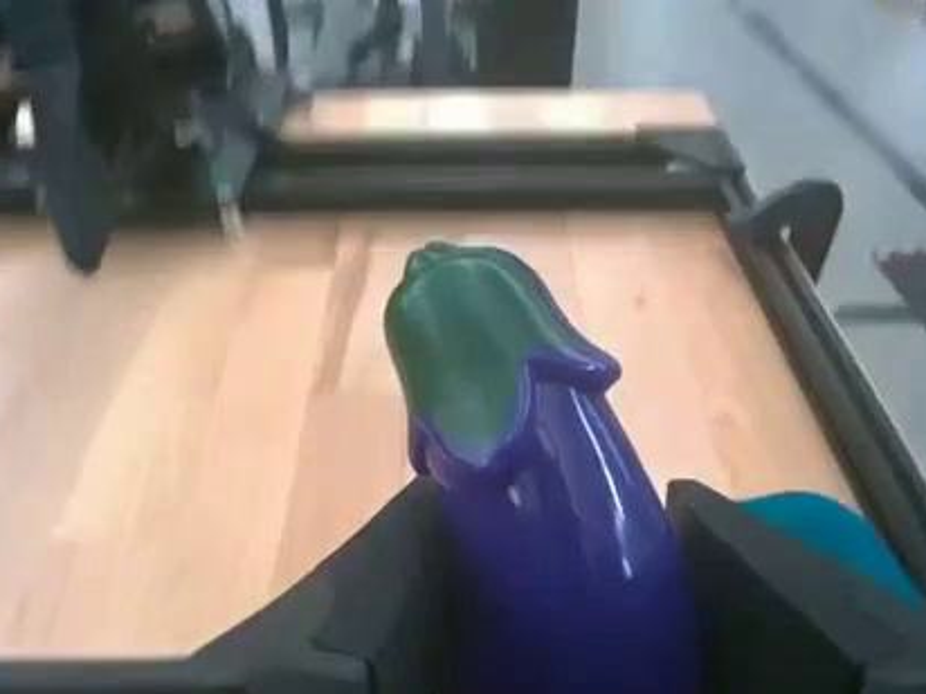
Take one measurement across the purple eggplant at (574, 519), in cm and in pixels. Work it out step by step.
True size ≈ 2.6 cm
Endpoints: (447, 537), (663, 508)
Apparent size = √((663 - 447)² + (537 - 508)²) = 218 px
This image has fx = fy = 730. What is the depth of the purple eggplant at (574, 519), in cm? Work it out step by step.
Depth = focal length × true size / apparent size = 730 × 2.6 / 218 = 8.7 cm
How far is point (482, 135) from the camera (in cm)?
51.9
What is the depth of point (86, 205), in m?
0.201
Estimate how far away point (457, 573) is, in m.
0.087
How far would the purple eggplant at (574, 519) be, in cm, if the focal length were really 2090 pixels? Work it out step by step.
Depth = focal length × true size / apparent size = 2090 × 2.6 / 218 = 24.9 cm
